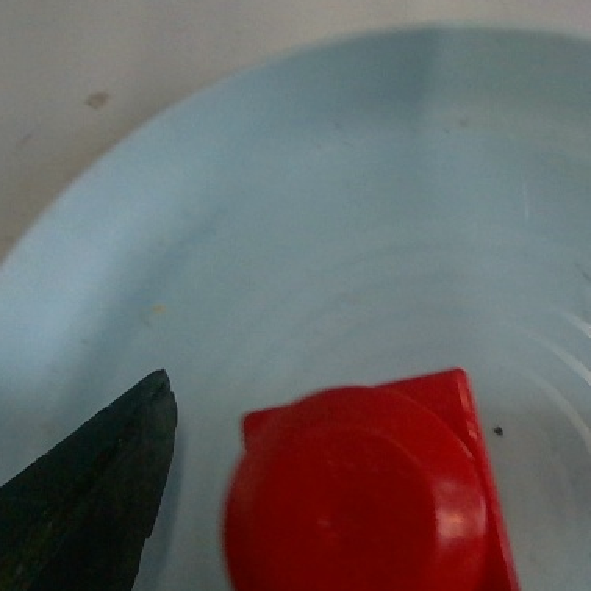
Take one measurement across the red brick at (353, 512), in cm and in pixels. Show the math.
True span ≈ 3.5 cm
Opposite edges: (222, 533), (497, 490)
Apparent span = sqrt((497 - 222)^2 + (533 - 490)^2) = 278 px
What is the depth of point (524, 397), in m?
0.113
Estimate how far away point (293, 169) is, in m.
0.135
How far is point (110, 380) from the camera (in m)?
0.122
